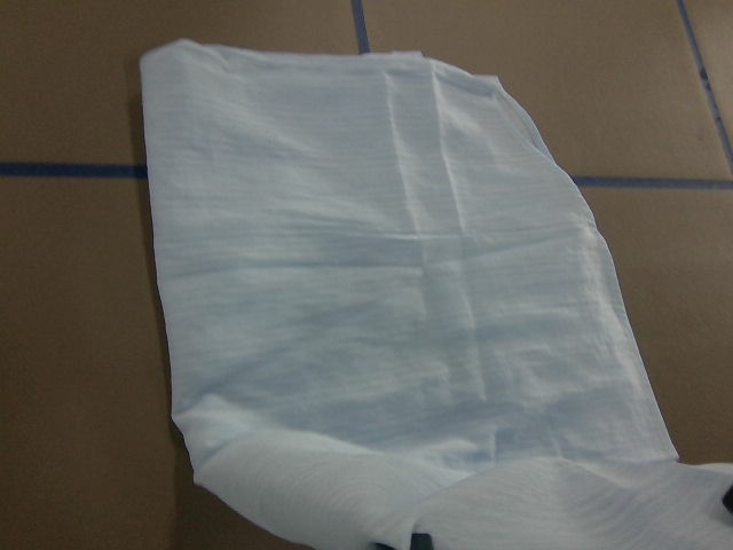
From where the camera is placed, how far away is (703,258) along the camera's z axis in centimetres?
50.3

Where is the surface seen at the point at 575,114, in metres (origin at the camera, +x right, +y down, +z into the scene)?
(0.200, -0.158, 0.513)

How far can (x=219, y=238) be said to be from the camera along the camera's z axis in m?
0.38

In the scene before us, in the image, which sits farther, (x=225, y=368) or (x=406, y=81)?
(x=406, y=81)

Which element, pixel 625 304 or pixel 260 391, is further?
pixel 625 304

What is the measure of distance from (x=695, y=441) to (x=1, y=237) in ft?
1.77

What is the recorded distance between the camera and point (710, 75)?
58.5 cm

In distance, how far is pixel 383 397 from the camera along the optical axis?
14.65 inches

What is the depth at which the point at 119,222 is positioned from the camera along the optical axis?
0.36m

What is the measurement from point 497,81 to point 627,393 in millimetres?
295

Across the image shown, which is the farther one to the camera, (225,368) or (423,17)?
(423,17)

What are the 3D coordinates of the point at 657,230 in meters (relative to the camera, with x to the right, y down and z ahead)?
(0.272, -0.044, 0.498)

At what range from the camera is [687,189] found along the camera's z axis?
1.720ft

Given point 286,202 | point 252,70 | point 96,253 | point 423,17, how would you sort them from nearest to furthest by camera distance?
point 96,253 → point 286,202 → point 252,70 → point 423,17

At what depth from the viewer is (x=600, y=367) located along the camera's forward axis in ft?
1.41

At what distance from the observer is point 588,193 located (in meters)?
0.49

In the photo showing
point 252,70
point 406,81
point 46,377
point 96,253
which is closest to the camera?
point 46,377

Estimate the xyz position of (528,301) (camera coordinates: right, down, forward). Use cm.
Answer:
(12.8, 1.9, 42.3)

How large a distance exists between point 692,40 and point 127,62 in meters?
0.59

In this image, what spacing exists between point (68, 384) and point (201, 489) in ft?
0.34

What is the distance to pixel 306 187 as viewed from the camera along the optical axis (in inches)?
16.03

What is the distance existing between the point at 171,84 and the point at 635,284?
42.0 centimetres

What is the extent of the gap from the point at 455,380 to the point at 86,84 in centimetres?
34.4
